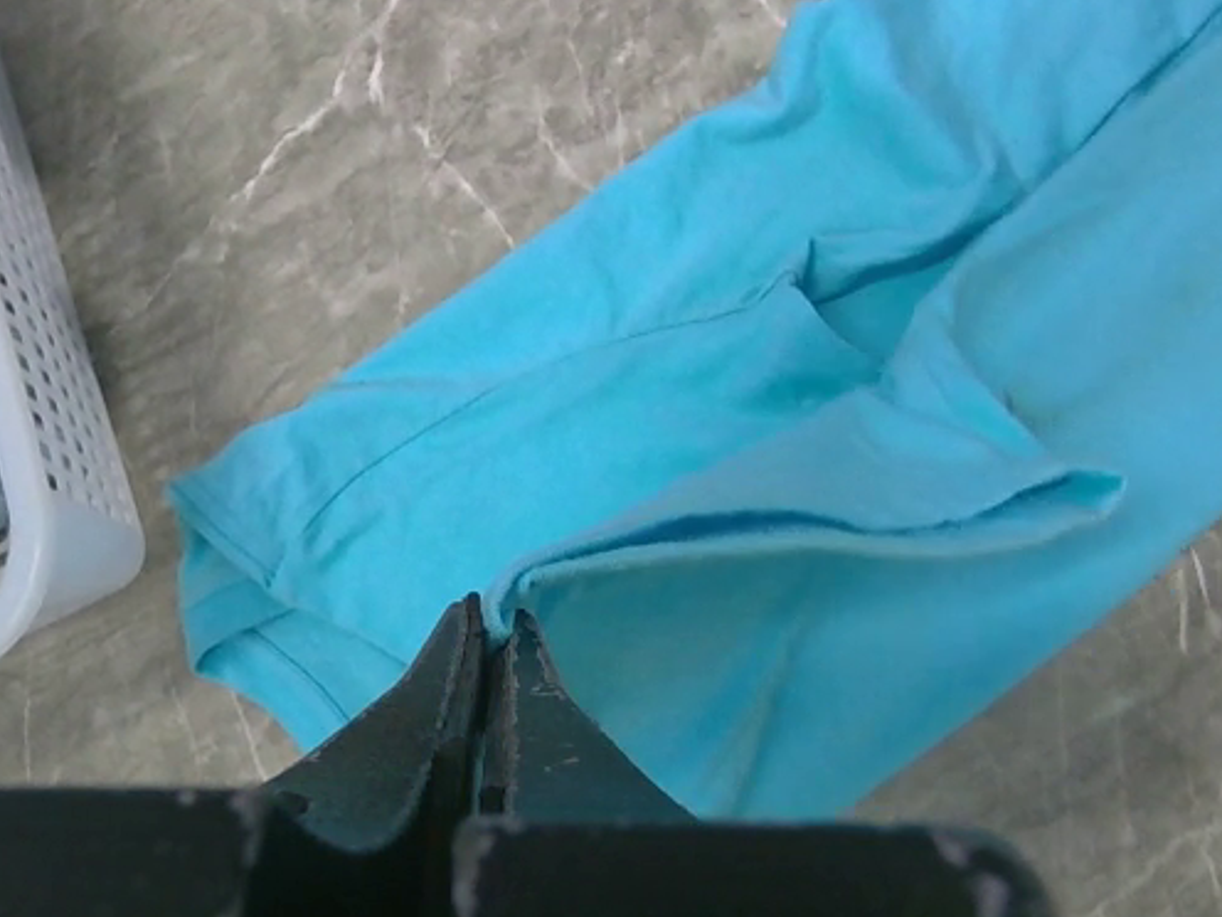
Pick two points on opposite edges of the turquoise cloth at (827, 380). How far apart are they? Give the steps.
Actual span ~ 20.9 cm
Edge pixels: (650, 150), (1043, 660)
Apparent span = sqrt((1043 - 650)**2 + (660 - 150)**2) = 644 px
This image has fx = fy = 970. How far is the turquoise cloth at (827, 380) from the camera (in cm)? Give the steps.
Distance from the camera = focal length * actual span / apparent span = 970 * 20.9 / 644 = 31.5 cm
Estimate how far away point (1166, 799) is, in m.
0.279
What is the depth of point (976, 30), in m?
0.313
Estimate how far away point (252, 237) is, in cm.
38.0
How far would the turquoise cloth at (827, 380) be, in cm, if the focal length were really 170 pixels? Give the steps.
Distance from the camera = focal length * actual span / apparent span = 170 * 20.9 / 644 = 5.5 cm
